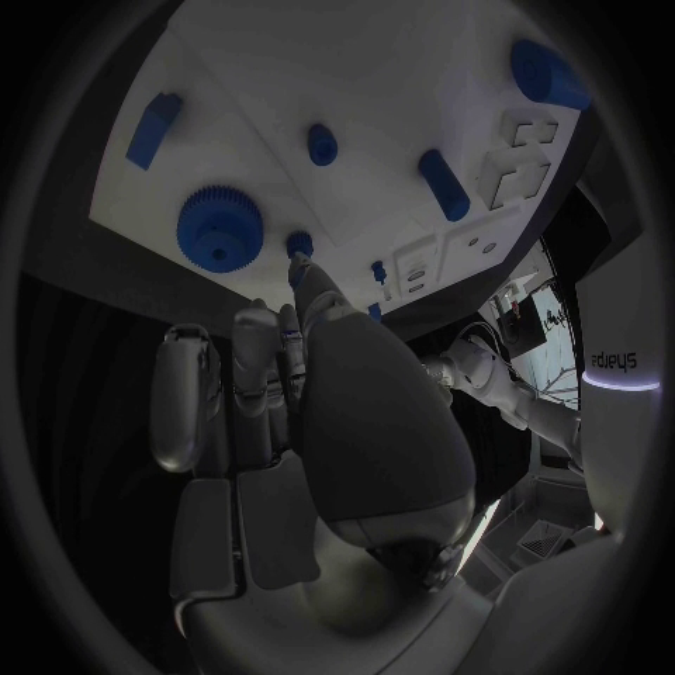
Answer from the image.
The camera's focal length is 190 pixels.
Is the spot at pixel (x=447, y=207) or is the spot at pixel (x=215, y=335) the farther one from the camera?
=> The spot at pixel (x=215, y=335).
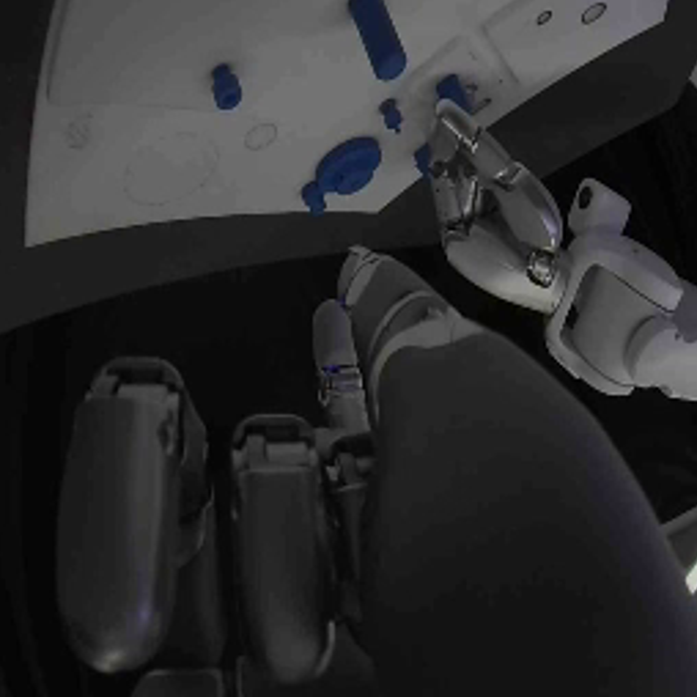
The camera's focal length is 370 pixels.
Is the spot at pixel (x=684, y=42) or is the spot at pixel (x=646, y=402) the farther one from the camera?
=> The spot at pixel (x=646, y=402).
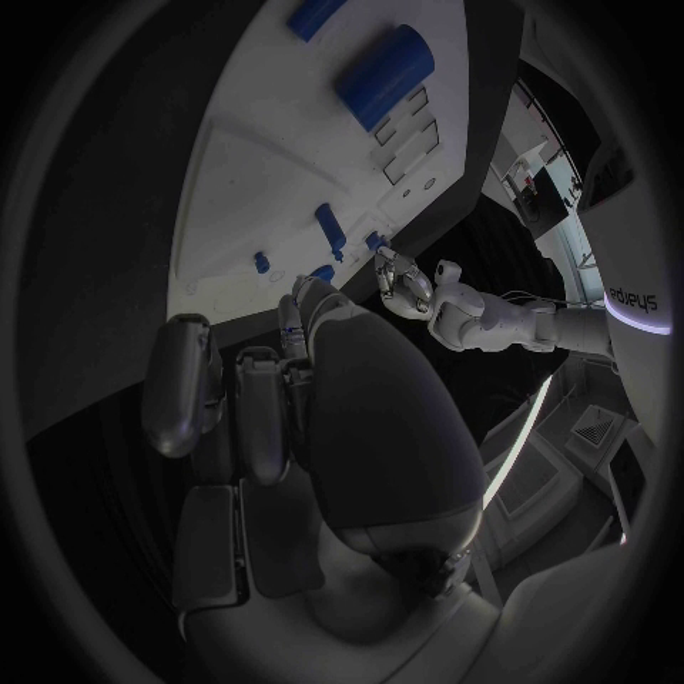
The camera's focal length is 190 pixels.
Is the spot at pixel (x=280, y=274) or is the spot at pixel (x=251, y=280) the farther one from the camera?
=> The spot at pixel (x=280, y=274).
